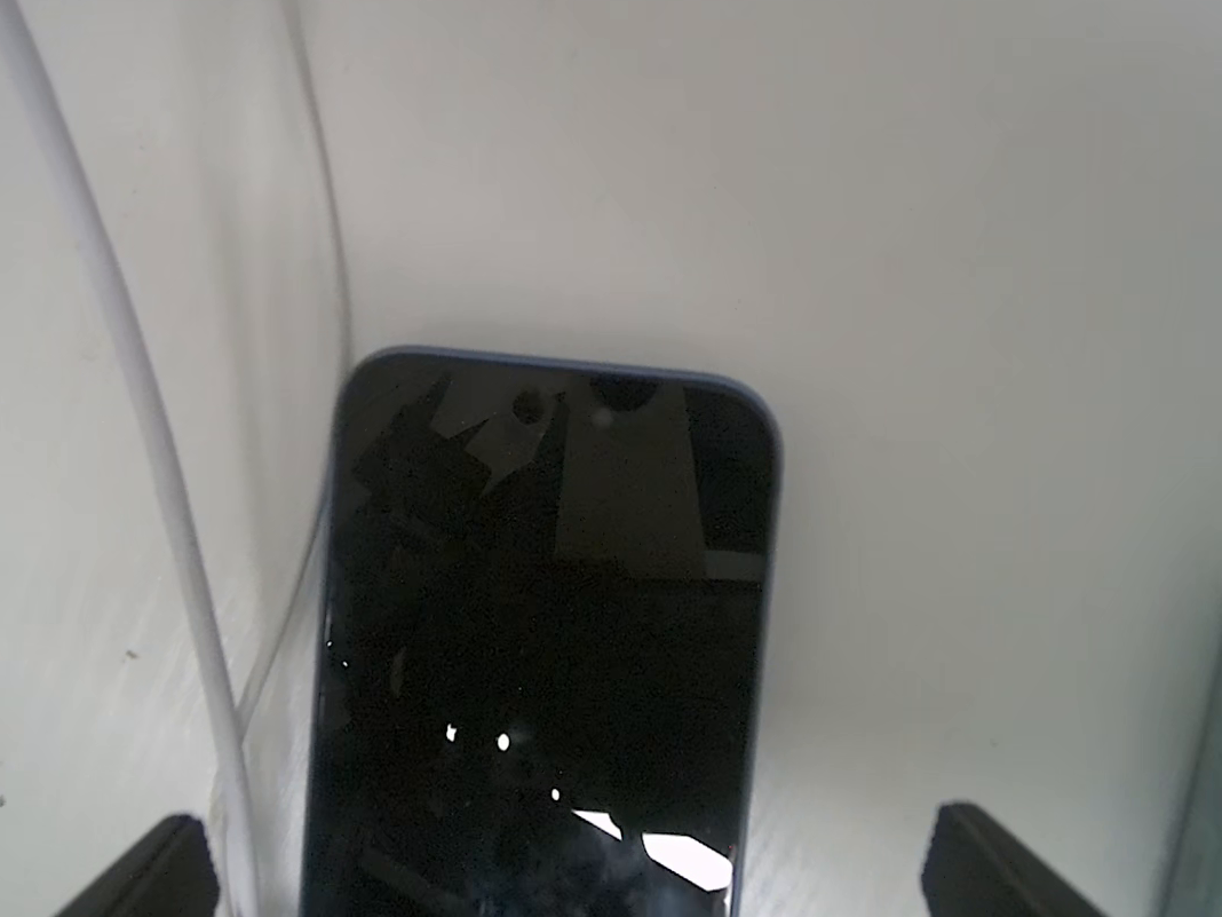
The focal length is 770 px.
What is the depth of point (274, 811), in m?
0.134
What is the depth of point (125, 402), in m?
0.135
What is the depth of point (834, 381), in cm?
12.8
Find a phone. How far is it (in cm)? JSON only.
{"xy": [534, 696], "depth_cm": 12.4}
